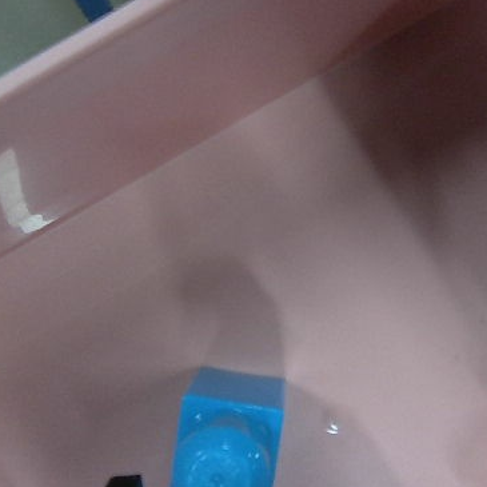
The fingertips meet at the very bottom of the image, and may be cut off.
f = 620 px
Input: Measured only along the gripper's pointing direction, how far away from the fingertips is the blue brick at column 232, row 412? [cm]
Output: 3.5
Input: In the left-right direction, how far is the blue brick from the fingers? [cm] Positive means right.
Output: -3.0
